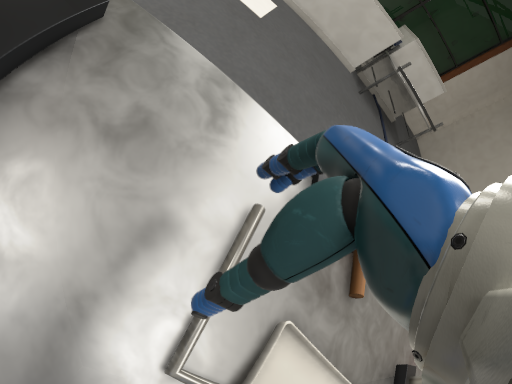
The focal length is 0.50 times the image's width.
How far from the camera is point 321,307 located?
0.329 meters

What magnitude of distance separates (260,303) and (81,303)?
184mm

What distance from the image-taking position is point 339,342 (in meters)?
0.330

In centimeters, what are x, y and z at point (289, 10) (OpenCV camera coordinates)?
(54.9, -297.4, 345.7)

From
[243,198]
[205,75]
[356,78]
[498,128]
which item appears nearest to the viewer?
[243,198]

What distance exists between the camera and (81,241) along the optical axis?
0.564 ft

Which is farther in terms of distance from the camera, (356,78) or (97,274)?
(356,78)

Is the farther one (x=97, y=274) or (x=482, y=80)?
(x=482, y=80)

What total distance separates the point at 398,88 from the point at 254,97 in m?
4.226

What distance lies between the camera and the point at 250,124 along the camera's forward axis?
1.180ft

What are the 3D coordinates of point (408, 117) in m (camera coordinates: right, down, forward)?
(4.790, -2.340, 6.856)

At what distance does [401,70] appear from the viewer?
134.34 inches

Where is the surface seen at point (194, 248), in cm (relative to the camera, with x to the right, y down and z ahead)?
(-6.0, 5.5, 24.0)

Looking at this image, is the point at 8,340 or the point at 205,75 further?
the point at 205,75

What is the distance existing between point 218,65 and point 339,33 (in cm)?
321.3

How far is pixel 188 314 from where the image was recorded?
211mm

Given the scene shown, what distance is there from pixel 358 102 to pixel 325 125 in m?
1.721

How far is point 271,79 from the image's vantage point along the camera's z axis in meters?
2.150

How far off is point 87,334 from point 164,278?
0.086 metres

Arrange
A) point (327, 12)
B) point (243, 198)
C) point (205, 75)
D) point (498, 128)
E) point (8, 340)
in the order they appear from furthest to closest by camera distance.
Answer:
point (498, 128) > point (327, 12) > point (205, 75) > point (243, 198) > point (8, 340)

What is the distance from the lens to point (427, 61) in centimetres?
381.0

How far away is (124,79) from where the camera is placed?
0.244m

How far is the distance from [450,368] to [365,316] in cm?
44.2
